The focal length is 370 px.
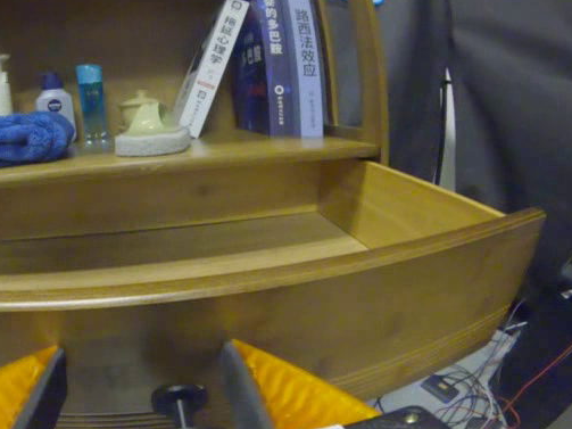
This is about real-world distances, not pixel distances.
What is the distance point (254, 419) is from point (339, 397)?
29 mm

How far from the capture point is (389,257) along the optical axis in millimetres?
172

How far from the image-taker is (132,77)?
1.967 ft

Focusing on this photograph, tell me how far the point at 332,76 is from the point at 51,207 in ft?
1.413

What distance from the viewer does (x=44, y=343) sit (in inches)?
4.60

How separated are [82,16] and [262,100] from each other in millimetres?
385

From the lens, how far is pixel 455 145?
1.074 metres

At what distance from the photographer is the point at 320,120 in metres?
0.514

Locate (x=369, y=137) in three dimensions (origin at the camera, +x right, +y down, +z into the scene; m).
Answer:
(0.107, -0.104, 0.442)

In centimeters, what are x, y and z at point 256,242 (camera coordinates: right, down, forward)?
(-3.4, 3.8, 44.2)

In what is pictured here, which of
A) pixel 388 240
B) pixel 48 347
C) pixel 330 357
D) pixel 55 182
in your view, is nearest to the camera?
pixel 48 347

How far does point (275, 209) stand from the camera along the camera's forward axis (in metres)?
0.529

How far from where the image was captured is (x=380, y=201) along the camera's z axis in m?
0.401

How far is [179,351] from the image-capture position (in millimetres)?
141

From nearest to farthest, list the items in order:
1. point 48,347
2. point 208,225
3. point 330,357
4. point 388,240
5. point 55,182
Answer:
point 48,347 → point 330,357 → point 55,182 → point 388,240 → point 208,225

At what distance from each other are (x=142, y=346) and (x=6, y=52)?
26.31 inches

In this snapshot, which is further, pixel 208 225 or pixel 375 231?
pixel 208 225

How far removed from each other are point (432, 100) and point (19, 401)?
1.151 metres

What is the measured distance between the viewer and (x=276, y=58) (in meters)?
0.490

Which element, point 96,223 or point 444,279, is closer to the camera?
point 444,279

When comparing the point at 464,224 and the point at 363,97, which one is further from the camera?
the point at 363,97

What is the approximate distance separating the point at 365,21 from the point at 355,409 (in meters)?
0.437

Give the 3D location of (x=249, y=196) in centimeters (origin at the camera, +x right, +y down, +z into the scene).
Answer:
(-4.9, -2.8, 50.1)
